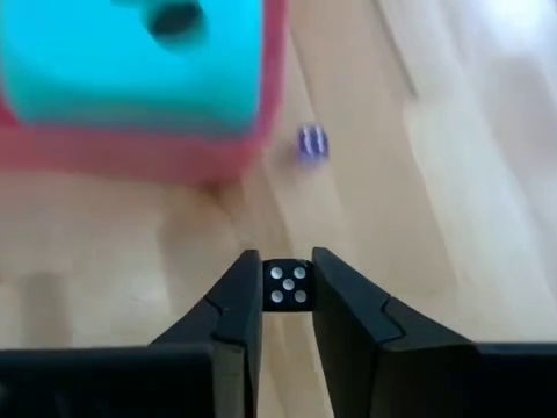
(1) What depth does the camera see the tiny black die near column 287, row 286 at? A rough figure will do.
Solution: approximately 0.10 meters
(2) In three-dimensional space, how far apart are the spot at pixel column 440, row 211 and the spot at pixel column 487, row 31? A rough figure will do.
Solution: approximately 0.11 meters
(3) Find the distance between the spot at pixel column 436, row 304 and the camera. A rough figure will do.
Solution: approximately 0.18 meters
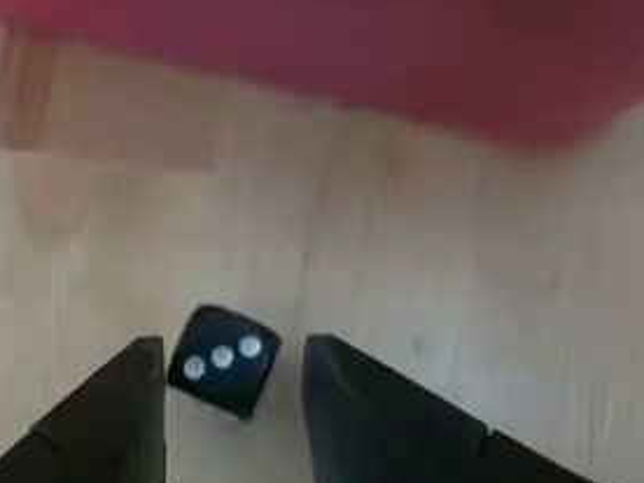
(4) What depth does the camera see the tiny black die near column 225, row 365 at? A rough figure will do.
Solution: approximately 0.11 meters
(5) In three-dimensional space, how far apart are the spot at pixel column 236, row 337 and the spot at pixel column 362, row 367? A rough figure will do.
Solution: approximately 0.02 meters
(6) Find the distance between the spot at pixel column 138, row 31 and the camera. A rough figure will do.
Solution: approximately 0.12 meters
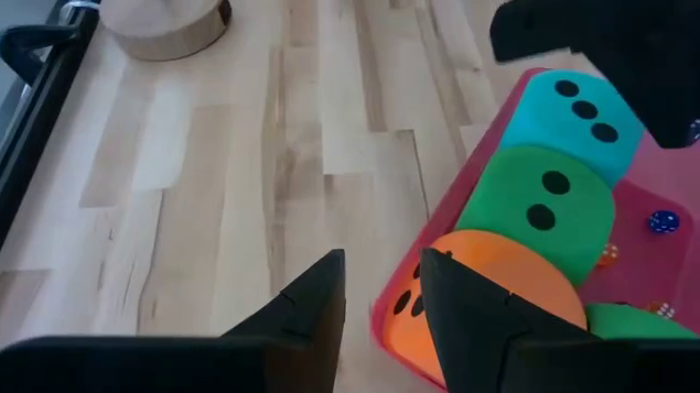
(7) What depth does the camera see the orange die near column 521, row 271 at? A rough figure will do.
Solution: approximately 0.18 meters
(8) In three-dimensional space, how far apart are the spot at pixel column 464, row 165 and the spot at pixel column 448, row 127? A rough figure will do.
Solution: approximately 0.05 meters
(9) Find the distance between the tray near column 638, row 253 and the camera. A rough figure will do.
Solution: approximately 0.28 meters
